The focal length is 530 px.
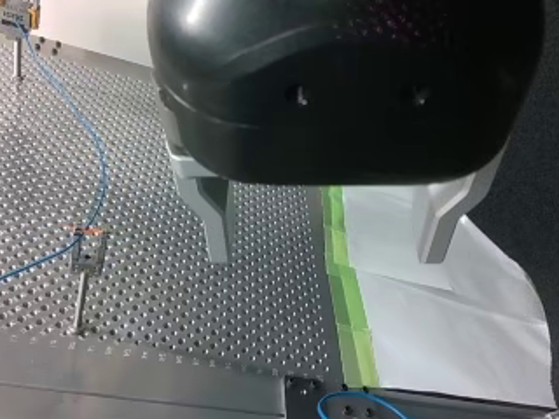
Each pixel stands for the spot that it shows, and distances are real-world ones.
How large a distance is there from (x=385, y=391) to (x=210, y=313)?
9.85 inches

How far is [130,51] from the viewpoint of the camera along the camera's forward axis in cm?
107.6

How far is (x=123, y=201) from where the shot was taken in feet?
2.58

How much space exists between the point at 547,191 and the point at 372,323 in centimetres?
41.3

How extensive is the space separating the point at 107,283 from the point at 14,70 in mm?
472

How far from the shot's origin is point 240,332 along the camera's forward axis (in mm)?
680

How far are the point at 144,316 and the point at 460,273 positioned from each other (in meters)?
0.56

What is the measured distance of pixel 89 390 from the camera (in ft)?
1.84

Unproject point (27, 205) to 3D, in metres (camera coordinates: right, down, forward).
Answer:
(-0.339, -0.006, 0.721)

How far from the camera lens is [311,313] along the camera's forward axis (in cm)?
74.3

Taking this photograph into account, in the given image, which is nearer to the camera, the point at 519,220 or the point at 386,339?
the point at 386,339

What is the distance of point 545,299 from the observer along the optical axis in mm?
907

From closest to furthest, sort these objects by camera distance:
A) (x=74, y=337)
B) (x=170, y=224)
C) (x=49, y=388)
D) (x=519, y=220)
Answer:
(x=49, y=388) → (x=74, y=337) → (x=170, y=224) → (x=519, y=220)

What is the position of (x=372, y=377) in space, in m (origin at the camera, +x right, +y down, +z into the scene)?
(0.124, 0.223, 0.695)

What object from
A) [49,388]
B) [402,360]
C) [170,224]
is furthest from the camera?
[170,224]

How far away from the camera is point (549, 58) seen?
0.93 metres

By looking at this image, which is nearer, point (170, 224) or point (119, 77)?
point (170, 224)

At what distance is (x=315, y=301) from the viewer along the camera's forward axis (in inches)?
30.02

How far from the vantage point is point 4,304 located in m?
0.60

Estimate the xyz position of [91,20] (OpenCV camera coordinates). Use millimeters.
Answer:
(-356, -359, 1026)

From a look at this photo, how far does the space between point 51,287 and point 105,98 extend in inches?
17.08

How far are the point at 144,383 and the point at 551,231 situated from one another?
0.71 meters

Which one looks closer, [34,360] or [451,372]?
[34,360]
